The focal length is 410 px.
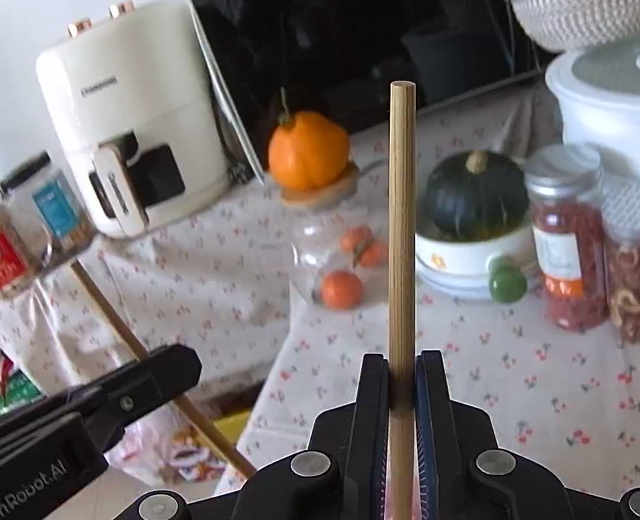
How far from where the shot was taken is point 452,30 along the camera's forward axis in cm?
53.4

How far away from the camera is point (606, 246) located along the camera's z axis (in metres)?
0.31

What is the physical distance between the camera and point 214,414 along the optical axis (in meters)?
0.74

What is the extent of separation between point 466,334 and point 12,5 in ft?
3.06

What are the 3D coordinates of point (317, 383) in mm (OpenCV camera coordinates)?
(-4, 114, 447)

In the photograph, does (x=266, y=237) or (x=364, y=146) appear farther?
(x=266, y=237)

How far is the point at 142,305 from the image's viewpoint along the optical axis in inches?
26.60

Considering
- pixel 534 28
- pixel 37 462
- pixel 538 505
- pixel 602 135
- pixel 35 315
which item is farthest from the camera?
pixel 35 315

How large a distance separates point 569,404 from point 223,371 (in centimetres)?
50.5

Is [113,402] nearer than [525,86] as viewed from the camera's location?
Yes

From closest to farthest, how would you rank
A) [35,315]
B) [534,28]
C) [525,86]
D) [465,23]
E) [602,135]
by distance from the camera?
[602,135] → [534,28] → [465,23] → [525,86] → [35,315]

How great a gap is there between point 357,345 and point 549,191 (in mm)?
237

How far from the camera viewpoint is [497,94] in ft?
2.02

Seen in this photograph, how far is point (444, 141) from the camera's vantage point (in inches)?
24.89

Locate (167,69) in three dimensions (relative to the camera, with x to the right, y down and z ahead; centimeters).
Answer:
(-20.9, -24.4, 59.0)

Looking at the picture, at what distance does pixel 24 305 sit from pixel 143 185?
0.937ft

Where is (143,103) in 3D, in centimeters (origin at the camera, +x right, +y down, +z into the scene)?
(-23.5, -19.6, 58.5)

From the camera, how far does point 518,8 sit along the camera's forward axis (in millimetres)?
419

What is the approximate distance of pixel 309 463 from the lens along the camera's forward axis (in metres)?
0.08

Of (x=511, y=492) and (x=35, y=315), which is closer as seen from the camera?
(x=511, y=492)

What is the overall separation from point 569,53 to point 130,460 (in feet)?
2.51

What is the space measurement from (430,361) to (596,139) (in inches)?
11.77

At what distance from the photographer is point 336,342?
48.0 cm
